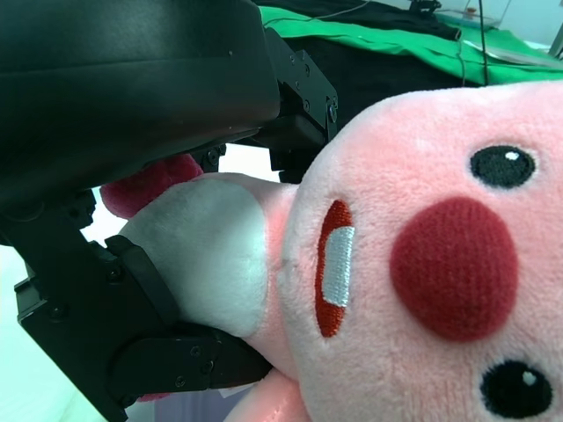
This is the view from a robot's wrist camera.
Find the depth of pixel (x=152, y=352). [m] Approx. 0.084 metres
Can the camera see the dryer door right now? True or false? False
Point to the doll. (x=413, y=265)
